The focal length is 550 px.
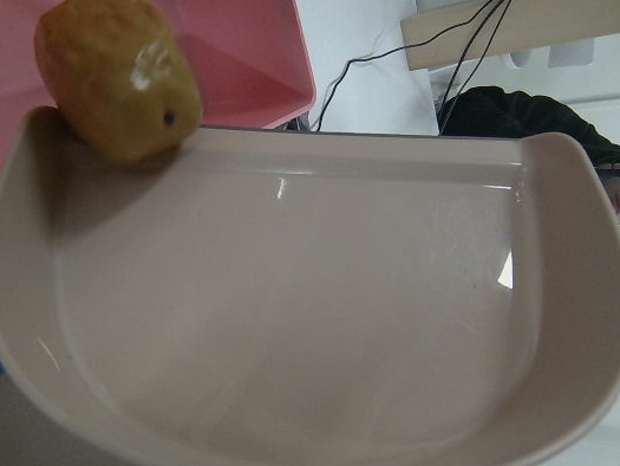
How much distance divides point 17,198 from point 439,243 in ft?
0.56

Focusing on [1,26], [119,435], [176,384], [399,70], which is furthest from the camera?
[399,70]

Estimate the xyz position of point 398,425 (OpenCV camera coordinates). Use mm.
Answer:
(32, 70, 200)

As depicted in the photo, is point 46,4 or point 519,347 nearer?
point 519,347

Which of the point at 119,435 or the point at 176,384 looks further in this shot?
the point at 176,384

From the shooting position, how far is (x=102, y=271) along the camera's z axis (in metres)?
0.22

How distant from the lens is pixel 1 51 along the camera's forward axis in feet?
1.02

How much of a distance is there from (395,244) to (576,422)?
0.09 metres

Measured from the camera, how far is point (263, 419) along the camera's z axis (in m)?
0.20

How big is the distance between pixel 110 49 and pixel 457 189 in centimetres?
15.4

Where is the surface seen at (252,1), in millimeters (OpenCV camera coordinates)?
(-41, -164, 390)

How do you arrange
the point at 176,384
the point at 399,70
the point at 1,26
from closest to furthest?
1. the point at 176,384
2. the point at 1,26
3. the point at 399,70

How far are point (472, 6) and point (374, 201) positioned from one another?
0.82 meters

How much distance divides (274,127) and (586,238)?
21.3 centimetres

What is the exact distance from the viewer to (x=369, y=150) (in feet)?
0.81

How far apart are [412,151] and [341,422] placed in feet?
0.39

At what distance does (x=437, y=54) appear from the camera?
39.08 inches

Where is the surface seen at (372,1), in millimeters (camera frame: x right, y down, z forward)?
(97, -360, 865)

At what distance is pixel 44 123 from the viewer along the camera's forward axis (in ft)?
0.75

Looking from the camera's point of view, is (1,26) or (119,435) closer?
(119,435)

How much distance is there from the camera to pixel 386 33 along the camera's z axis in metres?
0.91

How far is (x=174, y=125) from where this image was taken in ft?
0.72

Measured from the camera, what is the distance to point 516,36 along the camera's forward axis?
36.68 inches
